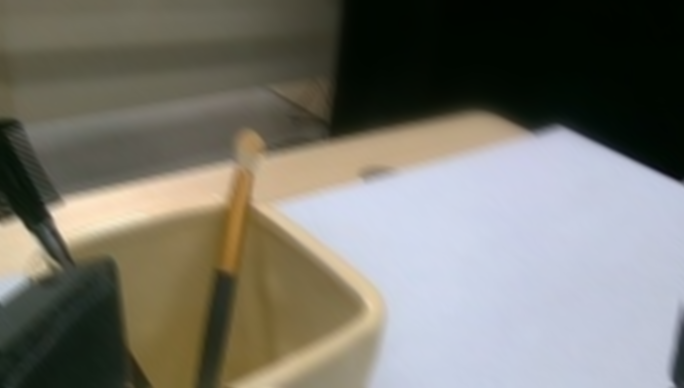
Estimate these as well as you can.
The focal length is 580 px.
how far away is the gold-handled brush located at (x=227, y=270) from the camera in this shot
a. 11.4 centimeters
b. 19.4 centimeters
b. 19.4 centimeters

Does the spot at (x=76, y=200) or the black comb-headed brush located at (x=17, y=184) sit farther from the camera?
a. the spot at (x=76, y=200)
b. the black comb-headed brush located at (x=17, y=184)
a. the spot at (x=76, y=200)

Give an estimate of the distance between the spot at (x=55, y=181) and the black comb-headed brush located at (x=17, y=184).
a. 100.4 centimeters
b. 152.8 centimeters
b. 152.8 centimeters

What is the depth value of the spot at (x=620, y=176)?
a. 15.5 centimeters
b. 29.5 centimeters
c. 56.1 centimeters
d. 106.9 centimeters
c. 56.1 centimeters

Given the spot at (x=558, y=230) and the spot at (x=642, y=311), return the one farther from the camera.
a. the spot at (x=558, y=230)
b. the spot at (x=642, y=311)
a. the spot at (x=558, y=230)

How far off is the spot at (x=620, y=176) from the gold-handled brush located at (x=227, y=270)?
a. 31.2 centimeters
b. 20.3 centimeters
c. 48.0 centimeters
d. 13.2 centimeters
c. 48.0 centimeters

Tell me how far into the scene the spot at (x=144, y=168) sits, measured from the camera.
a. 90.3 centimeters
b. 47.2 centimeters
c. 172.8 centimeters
c. 172.8 centimeters

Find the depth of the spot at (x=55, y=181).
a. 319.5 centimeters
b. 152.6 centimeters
b. 152.6 centimeters

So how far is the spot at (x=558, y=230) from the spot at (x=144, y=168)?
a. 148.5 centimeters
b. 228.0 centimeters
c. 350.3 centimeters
a. 148.5 centimeters

